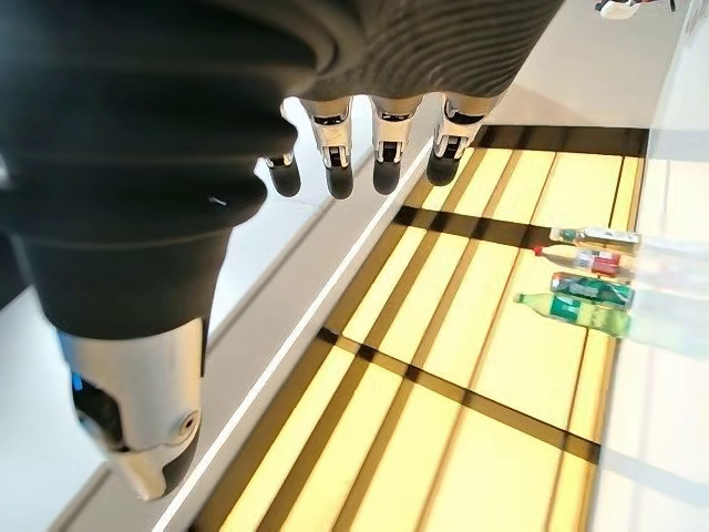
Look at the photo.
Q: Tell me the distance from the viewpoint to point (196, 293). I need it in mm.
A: 76
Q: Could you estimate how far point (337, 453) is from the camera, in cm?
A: 84.2
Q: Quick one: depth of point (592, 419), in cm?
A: 70.6
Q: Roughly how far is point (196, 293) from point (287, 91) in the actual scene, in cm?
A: 4.5
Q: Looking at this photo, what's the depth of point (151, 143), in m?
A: 0.058
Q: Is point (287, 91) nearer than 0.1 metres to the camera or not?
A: yes
